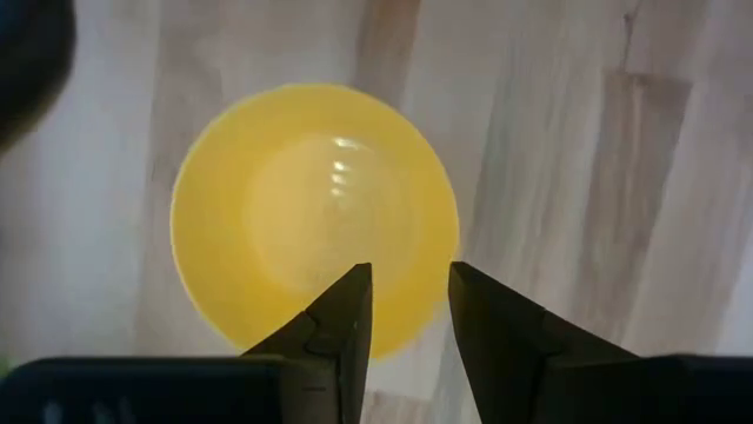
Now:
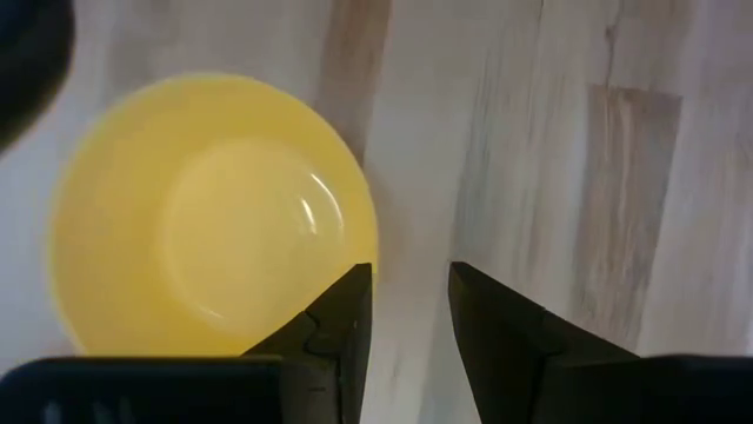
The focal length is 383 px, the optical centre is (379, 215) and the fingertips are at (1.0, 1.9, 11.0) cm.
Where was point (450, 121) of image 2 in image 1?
[475, 107]
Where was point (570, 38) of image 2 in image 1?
[590, 25]
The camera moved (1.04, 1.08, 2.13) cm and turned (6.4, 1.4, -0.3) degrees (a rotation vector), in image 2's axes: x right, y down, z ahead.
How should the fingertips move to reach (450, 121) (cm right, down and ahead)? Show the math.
In image 1: (475, 107)
Lens distortion: small
Without the rotation = (475, 107) rotated by (-6.4, -1.4, 0.3) degrees = (463, 153)
Parallax in y = 153 - 121 = 32 px
Pixels from centre = 153 - 215 = -62 px
Depth = (focal length × move down - pixels from centre × move ahead) / parallax = (383 × 1.08 - (-62) × 2.13) / 32 = (413.64 - (-132.06)) / 32 = 545.7 / 32 = 17.1 cm
Right of the camera = (x - centre x) × depth / focal length = (450 - 379) × 17.1 / 383 = 3.2 cm
Down from the camera = (y - centre y) × depth / focal length = (121 - 215) × 17.1 / 383 = -4.2 cm
Offset = (right, down, depth) - fingertips = (3.2, -4.2, 17.1) - (1.0, 1.9, 11.0) = (2.2, -6.1, 6.1) cm
Is that point where the fingertips would close? no
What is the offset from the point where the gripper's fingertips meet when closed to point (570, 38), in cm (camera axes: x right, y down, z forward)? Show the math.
In image 1: (590, 25)
Lens distortion: small
Without the rotation = (590, 25) rotated by (-6.4, -1.4, 0.3) degrees = (569, 79)
Parallax in y = 79 - 38 = 41 px
Pixels from centre = 79 - 215 = -136 px
Depth = (focal length × move down - pixels from centre × move ahead) / parallax = (383 × 1.08 - (-136) × 2.13) / 41 = (413.64 - (-289.68)) / 41 = 703.32 / 41 = 17.2 cm
Right of the camera ≈ 8.7 cm
Down from the camera ≈ -8.1 cm
Offset = (right, down, depth) - fingertips = (8.7, -8.1, 17.2) - (1.0, 1.9, 11.0) = (7.7, -10.0, 6.2) cm
Is that point where the fingertips would close? no
